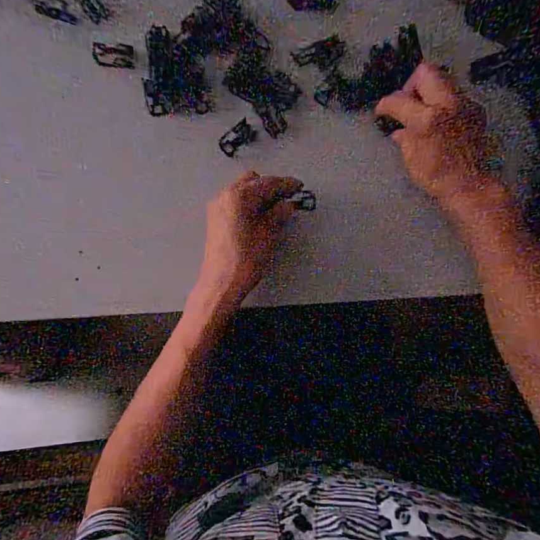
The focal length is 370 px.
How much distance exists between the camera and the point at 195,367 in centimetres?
30.7

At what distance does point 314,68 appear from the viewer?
41.2cm

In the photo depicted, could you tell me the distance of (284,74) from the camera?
411 mm

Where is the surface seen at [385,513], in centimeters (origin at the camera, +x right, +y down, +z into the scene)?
(7.9, 16.9, 24.8)

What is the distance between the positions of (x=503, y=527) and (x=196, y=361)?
248 mm

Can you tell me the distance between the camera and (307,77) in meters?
0.412

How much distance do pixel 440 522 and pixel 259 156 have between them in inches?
13.68

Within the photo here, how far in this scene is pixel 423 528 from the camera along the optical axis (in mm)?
227

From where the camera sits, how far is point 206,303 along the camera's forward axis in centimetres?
30.3

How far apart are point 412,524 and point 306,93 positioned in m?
0.404

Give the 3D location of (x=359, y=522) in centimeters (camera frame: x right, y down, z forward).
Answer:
(5.9, 16.9, 23.9)

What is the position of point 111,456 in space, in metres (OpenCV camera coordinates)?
(-0.137, 0.161, 0.307)

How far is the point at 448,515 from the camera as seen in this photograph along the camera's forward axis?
241mm

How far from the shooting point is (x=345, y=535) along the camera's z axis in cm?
22.8

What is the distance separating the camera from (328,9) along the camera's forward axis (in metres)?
0.422
